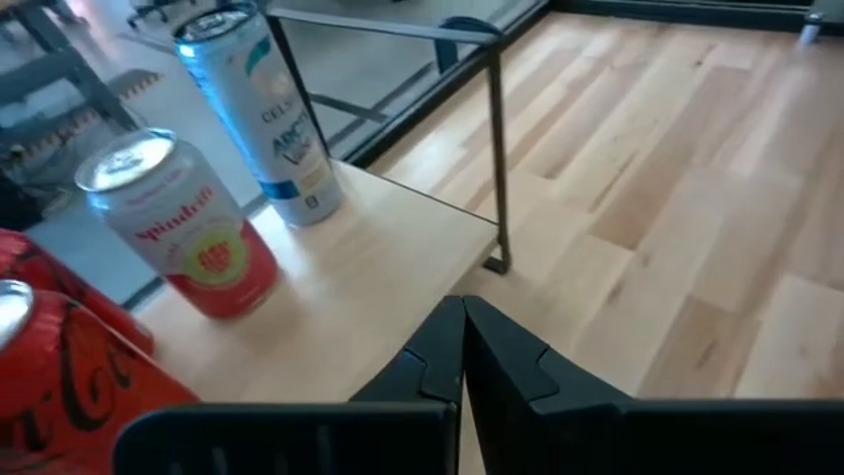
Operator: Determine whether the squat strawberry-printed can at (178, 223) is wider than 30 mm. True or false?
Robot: True.
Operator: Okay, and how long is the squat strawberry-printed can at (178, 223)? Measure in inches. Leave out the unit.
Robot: 5.2
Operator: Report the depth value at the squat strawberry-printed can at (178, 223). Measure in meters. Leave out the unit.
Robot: 0.237
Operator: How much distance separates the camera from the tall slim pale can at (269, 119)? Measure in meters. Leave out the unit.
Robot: 0.280
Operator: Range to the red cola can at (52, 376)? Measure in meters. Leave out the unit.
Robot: 0.164
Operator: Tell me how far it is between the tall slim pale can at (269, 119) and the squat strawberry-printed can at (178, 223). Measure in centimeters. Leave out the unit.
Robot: 9.0
